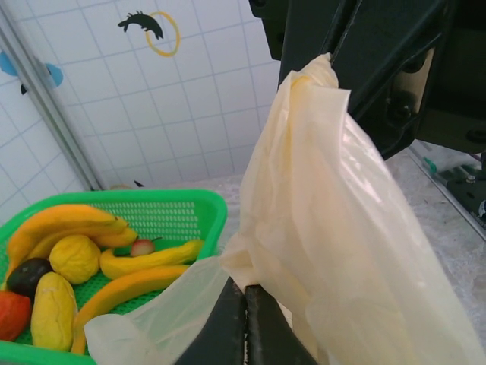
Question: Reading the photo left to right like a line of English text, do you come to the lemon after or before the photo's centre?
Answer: before

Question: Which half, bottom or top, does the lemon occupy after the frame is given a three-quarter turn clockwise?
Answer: bottom

